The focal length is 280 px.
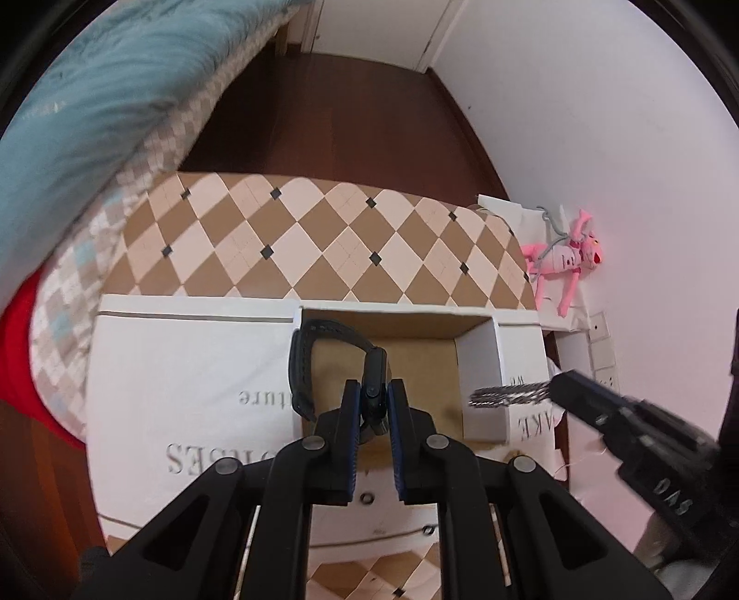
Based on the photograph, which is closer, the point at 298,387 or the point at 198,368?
the point at 298,387

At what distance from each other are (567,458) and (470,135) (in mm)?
1566

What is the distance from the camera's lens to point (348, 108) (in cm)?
111.6

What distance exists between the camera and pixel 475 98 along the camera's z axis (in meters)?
1.135

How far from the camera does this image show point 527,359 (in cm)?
33.6

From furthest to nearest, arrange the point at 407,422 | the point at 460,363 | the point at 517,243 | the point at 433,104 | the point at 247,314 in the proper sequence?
the point at 433,104
the point at 517,243
the point at 460,363
the point at 247,314
the point at 407,422

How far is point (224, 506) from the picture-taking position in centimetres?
5.3

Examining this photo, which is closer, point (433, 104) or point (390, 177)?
point (390, 177)

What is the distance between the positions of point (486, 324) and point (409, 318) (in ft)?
0.261

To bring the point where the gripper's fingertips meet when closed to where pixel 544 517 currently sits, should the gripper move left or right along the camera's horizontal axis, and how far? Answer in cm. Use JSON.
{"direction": "right", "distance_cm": 4.1}

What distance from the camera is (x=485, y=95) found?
41.70 inches

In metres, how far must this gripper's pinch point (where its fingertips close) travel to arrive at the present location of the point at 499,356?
0.156

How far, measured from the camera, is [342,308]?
218 millimetres

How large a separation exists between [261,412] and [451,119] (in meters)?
1.768

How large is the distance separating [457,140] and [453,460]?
1.597 meters

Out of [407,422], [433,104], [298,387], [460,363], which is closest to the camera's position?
[407,422]

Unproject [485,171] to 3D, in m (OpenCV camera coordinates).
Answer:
(0.551, -0.687, 1.169)

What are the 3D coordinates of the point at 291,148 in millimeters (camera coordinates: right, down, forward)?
(-309, -634, 928)

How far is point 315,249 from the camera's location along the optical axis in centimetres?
30.0

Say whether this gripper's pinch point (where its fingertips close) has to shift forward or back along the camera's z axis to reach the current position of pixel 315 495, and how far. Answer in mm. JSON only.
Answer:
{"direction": "back", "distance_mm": 63}

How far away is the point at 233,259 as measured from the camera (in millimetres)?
270

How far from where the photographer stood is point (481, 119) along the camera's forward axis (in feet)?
3.728

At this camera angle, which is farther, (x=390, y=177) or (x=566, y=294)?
(x=390, y=177)

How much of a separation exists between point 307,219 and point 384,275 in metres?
0.110

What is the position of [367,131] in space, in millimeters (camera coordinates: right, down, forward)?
(-17, -812, 1080)

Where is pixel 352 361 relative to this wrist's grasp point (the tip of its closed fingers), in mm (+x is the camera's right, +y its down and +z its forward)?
(-18, 12, 140)

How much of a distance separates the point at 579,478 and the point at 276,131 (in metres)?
1.737
